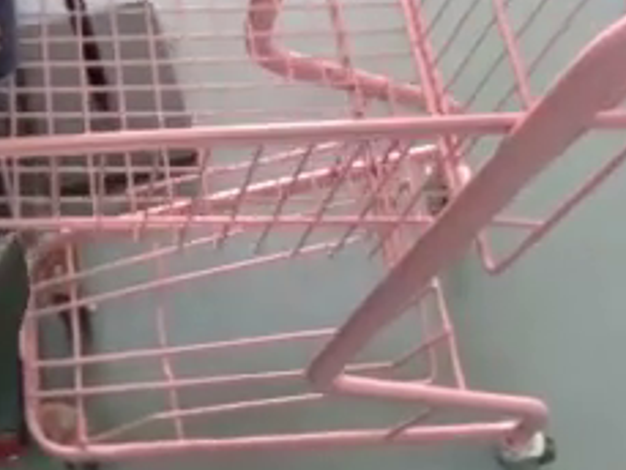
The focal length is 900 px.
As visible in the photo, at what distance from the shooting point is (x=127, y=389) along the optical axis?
1.091 m

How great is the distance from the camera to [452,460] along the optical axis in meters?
1.150

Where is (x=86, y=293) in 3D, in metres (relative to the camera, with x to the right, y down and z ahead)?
(-0.295, 0.078, 1.155)

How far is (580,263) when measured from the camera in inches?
50.67

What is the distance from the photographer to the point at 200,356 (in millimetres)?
1133

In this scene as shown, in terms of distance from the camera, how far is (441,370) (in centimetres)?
118.2

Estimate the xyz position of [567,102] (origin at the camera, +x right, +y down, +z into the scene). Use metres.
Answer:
(0.113, -0.059, 0.410)

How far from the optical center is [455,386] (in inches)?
46.45

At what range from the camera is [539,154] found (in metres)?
0.437

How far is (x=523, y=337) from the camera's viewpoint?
1.230 meters

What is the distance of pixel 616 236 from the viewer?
1.312 m
